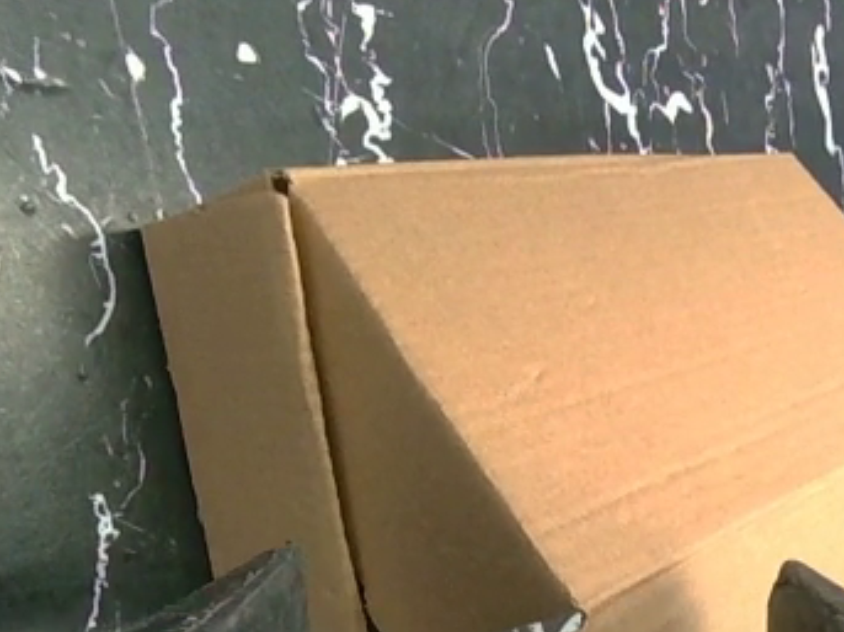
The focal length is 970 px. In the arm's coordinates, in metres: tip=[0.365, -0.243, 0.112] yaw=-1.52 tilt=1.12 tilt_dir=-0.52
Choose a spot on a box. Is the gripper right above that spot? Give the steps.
Box: pixel (525, 389)
Going straight down, the gripper lands at: (531, 579)
Gap right in the picture ≈ 0.013 m
Gap up in the picture ≈ 0.029 m
Picture right, in the arm's axes = (cos(yaw), sin(yaw)) = (cos(-1.52), sin(-1.52)) = (0.051, -0.999)
Picture up, in the arm's axes = (-sin(yaw), cos(yaw)) = (0.999, 0.051)
Move = gap right × picture right + gap up × picture up = 0.013 × (0.051, -0.999) + 0.029 × (0.999, 0.051) = (0.030, -0.012) m
New position = tip + move = (0.365, -0.243) + (0.030, -0.012) = (0.395, -0.255) m
Distance to move = √(0.030² + (-0.012)²) = 0.032 m
Lined up (within 0.02 m)? 0.032 ≥ 0.02, so no
